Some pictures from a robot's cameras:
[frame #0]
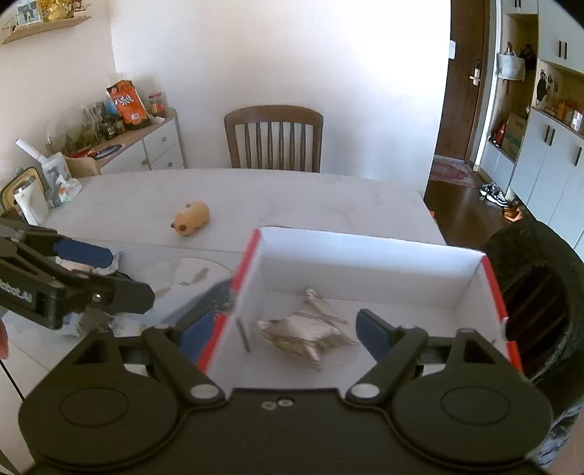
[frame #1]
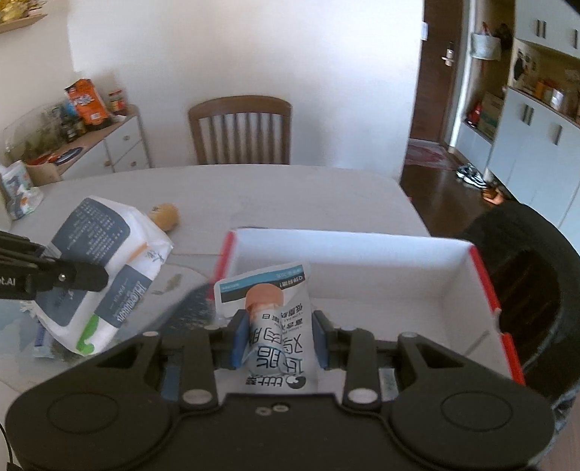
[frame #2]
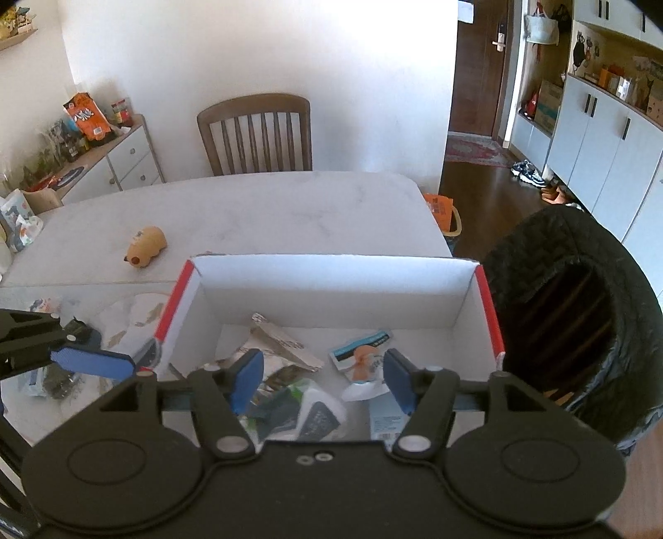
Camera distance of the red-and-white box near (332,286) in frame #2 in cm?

29.3 cm or so.

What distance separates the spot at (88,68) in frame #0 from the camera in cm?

Estimated at 81.0 cm.

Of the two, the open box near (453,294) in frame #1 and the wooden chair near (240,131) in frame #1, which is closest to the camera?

The open box sits closer.

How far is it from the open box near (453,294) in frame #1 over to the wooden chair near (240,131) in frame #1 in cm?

That's roughly 112.4 cm.

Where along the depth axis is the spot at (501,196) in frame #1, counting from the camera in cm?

Its depth is about 183.8 cm.

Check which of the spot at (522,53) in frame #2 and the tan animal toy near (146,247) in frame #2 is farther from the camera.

I'd go with the spot at (522,53) in frame #2.

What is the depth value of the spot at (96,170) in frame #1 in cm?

Maybe 86.3 cm.

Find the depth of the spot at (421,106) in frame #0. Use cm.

Its depth is about 98.2 cm.

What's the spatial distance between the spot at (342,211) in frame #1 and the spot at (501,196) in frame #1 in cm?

About 217.4 cm apart.

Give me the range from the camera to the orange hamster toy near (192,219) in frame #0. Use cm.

Close to 45.3 cm.

